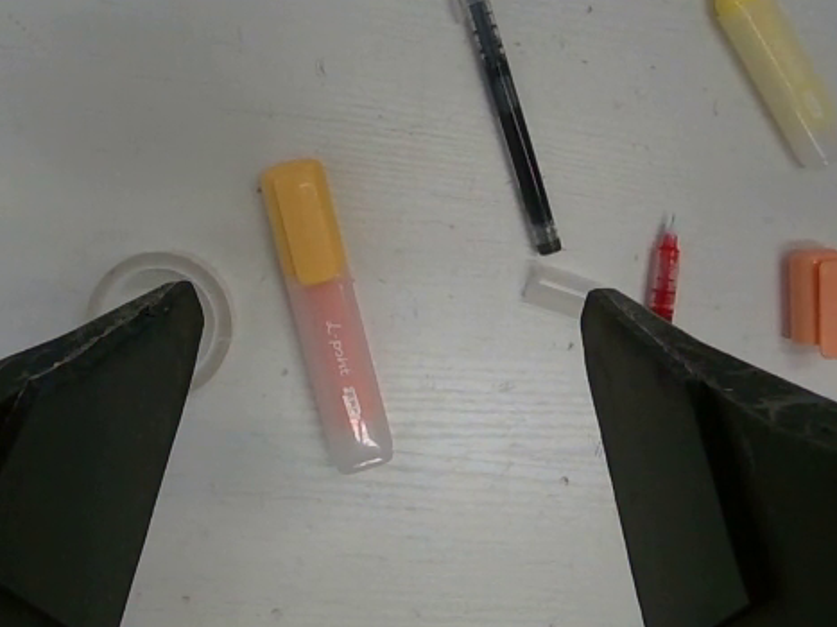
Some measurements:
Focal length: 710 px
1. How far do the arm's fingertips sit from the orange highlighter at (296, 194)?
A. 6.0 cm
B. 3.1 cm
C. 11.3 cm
C
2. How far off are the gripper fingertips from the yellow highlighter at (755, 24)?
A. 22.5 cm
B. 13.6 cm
A
